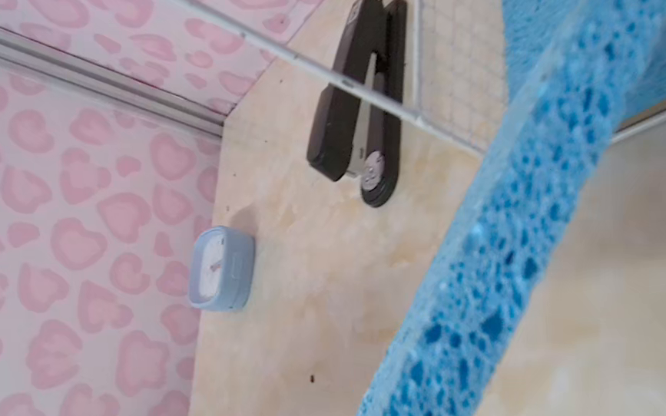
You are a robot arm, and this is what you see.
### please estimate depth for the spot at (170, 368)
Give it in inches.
Its depth is about 30.6 in.

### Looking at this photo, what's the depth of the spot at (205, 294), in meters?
About 0.616 m.

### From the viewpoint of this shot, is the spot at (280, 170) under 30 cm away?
No

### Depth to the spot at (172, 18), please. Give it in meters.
0.705 m.

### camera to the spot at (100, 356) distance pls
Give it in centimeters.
Somewhere near 73.4 cm.

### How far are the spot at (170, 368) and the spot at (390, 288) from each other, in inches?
It comes to 21.2 in.

